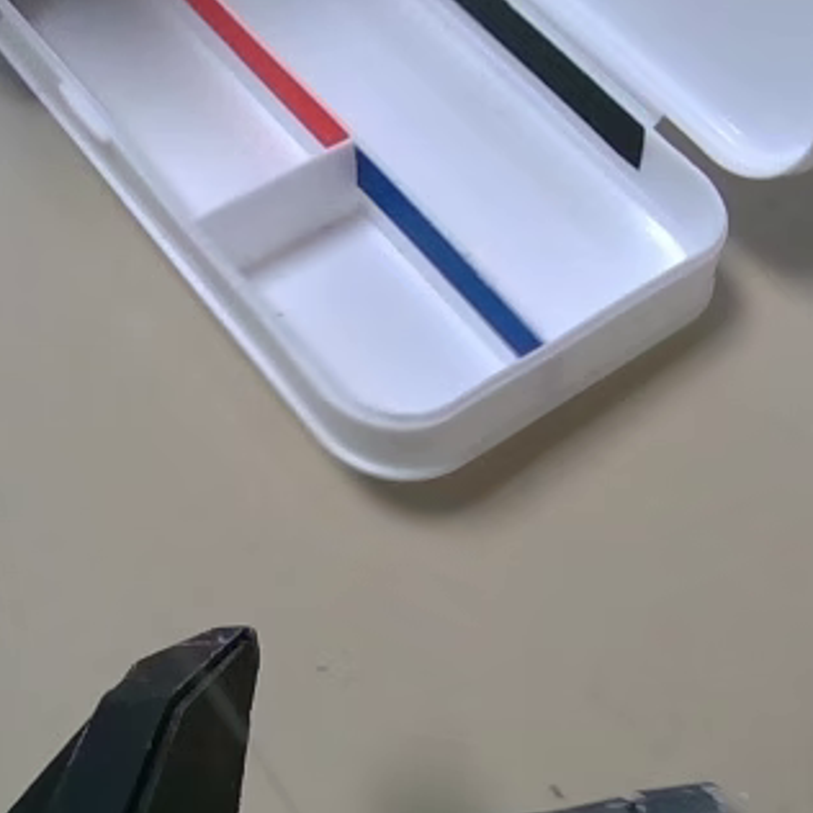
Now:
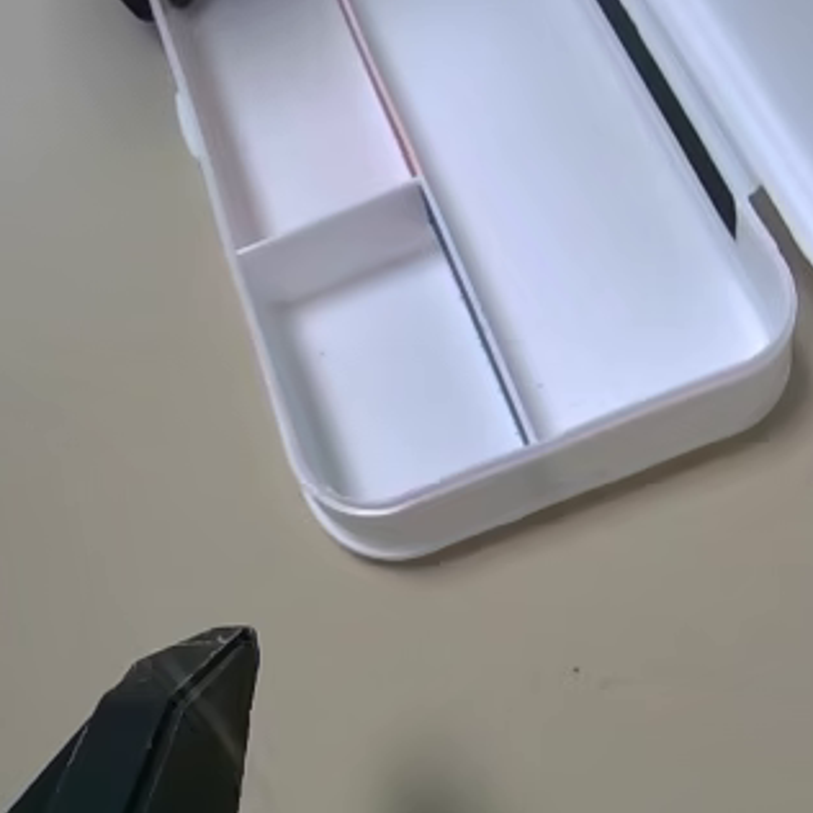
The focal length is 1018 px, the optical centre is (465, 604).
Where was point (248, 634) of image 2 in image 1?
on the gripper
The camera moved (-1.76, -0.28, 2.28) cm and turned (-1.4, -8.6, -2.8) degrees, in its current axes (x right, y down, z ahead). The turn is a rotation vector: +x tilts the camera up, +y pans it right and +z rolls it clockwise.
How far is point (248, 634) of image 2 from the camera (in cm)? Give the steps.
Same point in image 1: it moves with the camera, so can't triangulate
Depth by eye ≈ 11.7 cm
